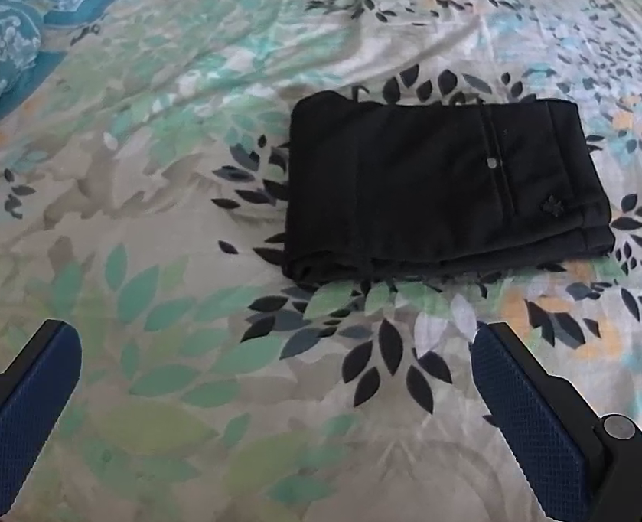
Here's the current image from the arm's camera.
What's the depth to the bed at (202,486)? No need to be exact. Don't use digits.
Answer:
Thirty centimetres.
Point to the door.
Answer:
No door visible.
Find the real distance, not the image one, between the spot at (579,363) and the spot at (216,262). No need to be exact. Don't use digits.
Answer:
Thirty-three centimetres.
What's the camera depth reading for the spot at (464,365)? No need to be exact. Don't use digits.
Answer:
Thirty-six centimetres.
